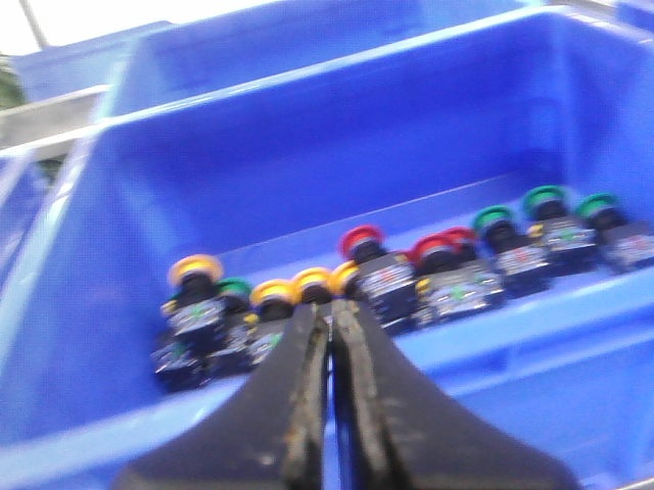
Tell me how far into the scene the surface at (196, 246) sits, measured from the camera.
0.501 m.
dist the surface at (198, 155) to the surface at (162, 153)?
0.030 m.
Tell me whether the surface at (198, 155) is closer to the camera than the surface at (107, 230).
No.
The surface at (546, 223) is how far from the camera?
0.414 m.
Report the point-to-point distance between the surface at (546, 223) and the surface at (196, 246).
0.323 m.
